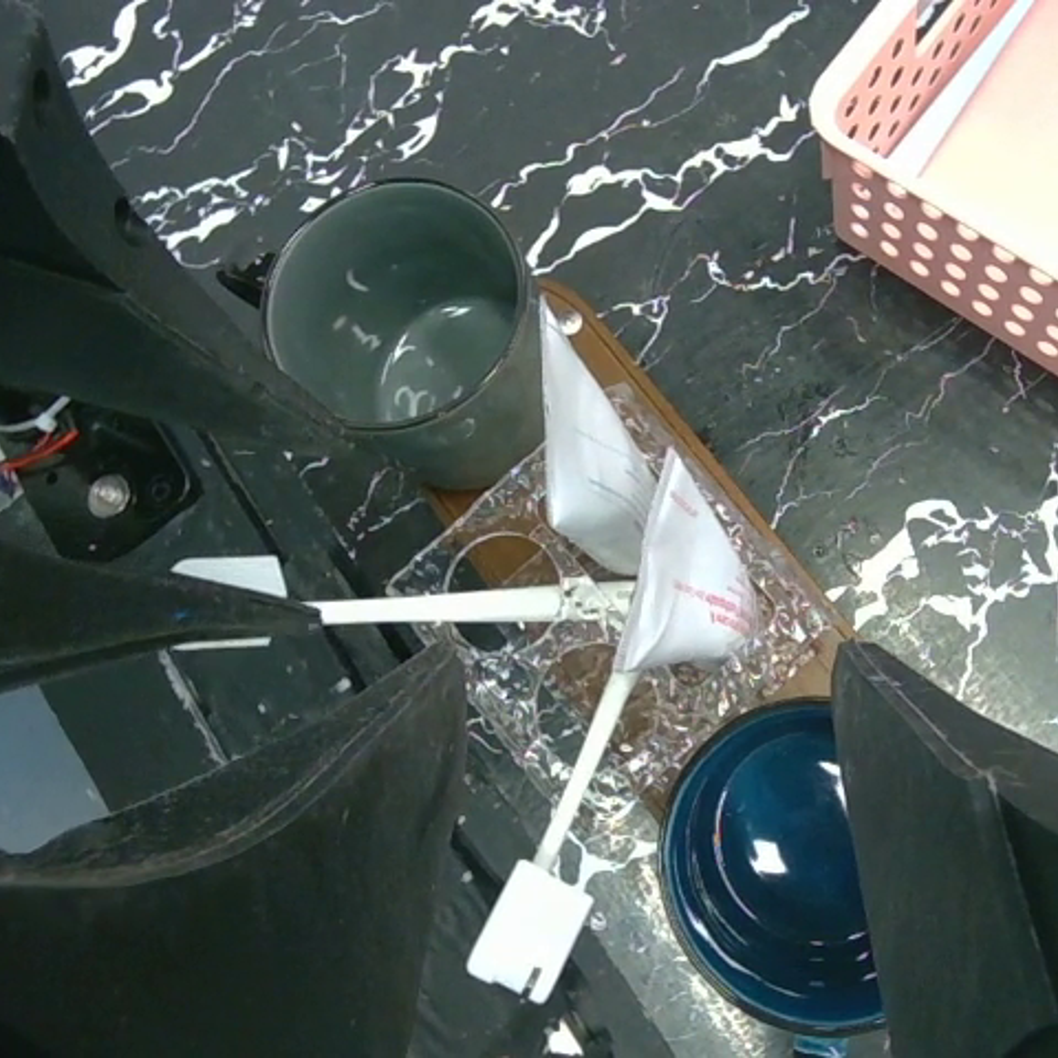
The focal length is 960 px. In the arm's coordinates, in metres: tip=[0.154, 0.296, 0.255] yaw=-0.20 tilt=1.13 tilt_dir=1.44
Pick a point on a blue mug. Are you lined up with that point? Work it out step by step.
Blue mug: pixel (774, 871)
Where the gripper would land if lowered straight down: (699, 710)
Offset right in the picture ≈ 0.018 m
Offset up in the picture ≈ -0.049 m
Picture right, in the arm's axes = (cos(yaw), sin(yaw)) = (cos(-0.20), sin(-0.20)) = (0.980, -0.199)
Picture up, in the arm's axes = (-sin(yaw), cos(yaw)) = (0.199, 0.980)
Move = offset right × picture right + offset up × picture up = 0.018 × (0.980, -0.199) + (-0.049) × (0.199, 0.980) = (0.008, -0.052) m
Target = tip + move = (0.154, 0.296) + (0.008, -0.052) = (0.162, 0.244) m
Length of the move = √(0.008² + (-0.052)²) = 0.053 m
Lined up (within 0.02 m)? 0.053 ≥ 0.02, so no
